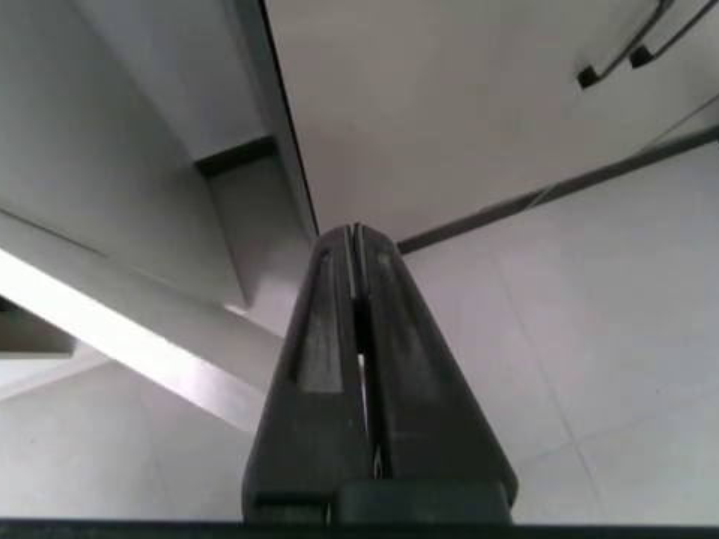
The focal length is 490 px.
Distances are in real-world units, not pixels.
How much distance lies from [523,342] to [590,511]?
33.2cm

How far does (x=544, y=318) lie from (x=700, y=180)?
431 millimetres

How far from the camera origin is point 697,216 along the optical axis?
3.427 ft

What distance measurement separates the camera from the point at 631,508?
94.8 cm

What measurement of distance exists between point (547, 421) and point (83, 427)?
0.943 meters

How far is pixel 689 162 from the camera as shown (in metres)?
1.063

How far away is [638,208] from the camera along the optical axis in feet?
3.451

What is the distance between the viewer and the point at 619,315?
3.324 feet

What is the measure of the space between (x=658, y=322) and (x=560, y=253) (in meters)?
0.223

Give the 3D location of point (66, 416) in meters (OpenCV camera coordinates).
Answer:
(-0.617, 0.311, 0.976)

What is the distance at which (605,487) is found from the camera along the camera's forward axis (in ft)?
3.134

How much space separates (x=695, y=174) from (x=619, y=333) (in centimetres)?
37.0

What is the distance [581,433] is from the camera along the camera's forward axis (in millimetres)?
973

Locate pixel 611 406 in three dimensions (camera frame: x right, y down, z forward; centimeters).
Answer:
(48.1, 26.4, 98.2)

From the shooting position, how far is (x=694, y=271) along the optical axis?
1.024m

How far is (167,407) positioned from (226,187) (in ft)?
1.635

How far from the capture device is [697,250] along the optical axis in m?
1.032

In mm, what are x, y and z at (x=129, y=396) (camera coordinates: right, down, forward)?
(-482, 264, 983)
